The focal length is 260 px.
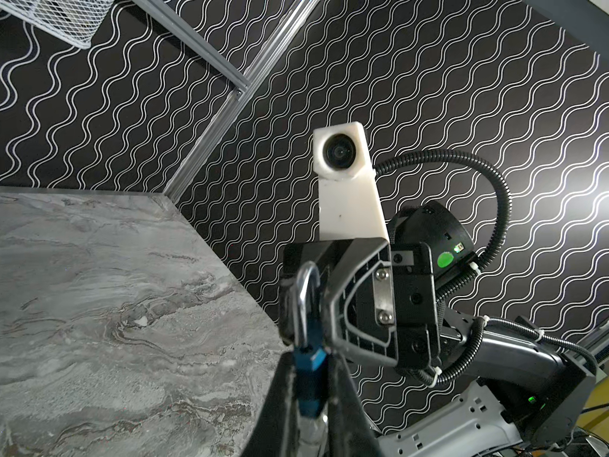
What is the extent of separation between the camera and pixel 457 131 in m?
0.563

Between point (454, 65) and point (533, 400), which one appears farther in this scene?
point (454, 65)

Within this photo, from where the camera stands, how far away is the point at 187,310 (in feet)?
1.812

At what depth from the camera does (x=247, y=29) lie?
612 millimetres

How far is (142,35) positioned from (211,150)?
13.32 inches

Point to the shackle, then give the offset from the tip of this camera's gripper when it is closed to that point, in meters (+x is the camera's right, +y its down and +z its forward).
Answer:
[303, 301], offset (-0.004, -0.022, -0.006)

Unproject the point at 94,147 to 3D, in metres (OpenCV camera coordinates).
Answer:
(-0.452, -0.164, 0.562)

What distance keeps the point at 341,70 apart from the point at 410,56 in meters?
0.170

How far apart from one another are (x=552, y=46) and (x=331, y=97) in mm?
479

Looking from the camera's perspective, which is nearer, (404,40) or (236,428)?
(236,428)

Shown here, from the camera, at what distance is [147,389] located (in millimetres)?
405

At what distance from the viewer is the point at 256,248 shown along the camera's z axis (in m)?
0.777

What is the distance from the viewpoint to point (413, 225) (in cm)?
22.5

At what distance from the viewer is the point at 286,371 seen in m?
0.080

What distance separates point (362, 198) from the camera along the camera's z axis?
163 mm

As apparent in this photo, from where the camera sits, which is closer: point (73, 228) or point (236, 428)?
point (236, 428)

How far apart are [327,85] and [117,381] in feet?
2.295

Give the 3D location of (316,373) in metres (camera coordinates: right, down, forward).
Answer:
(0.004, 0.042, 0.082)
